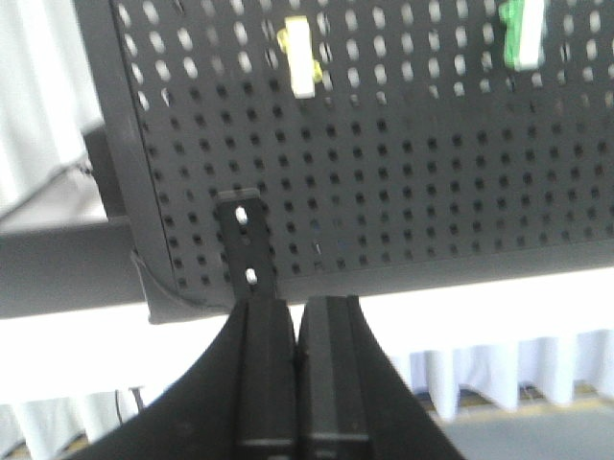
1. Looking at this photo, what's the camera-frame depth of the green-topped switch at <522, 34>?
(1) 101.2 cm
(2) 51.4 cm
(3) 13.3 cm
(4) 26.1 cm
4
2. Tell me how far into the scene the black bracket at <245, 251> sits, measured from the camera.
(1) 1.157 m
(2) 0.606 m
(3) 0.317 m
3
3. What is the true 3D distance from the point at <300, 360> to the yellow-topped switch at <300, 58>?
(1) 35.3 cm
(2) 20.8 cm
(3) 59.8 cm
2
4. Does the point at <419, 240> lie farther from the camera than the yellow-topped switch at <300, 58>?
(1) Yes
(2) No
1
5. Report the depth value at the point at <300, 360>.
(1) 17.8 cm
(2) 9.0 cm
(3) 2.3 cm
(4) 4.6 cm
2
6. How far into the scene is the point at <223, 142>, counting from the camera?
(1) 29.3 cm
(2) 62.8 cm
1
